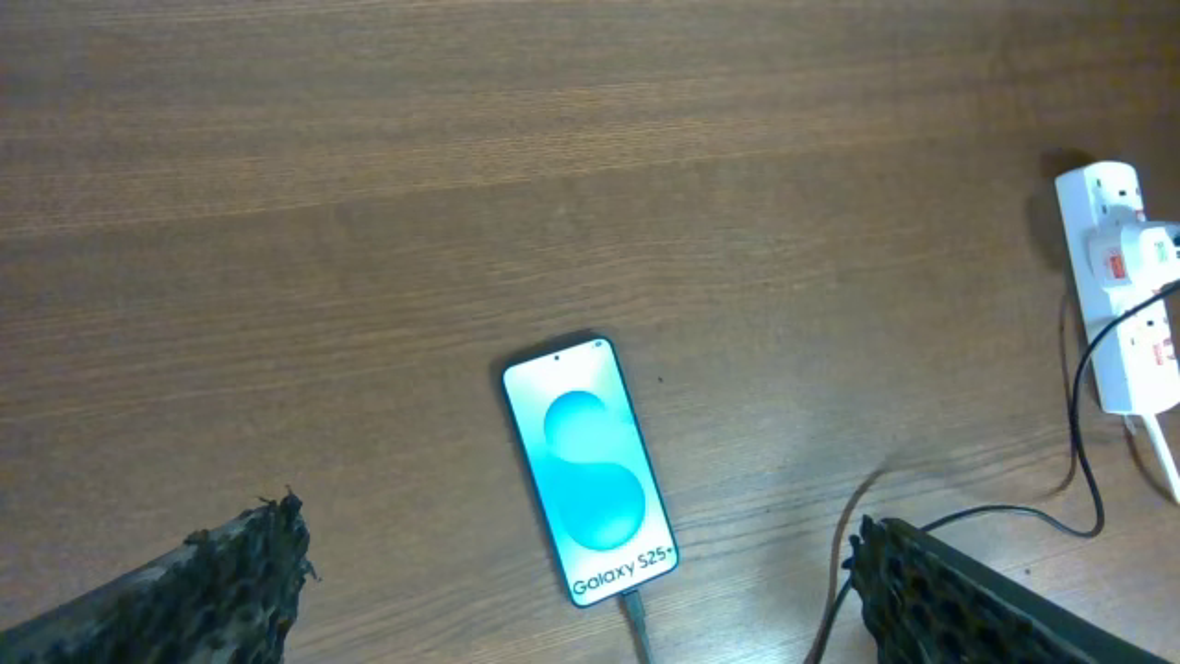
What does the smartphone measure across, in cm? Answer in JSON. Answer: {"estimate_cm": 7.1}
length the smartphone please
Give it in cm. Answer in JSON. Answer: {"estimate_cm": 15.9}
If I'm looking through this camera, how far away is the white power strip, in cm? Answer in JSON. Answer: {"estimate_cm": 45.5}
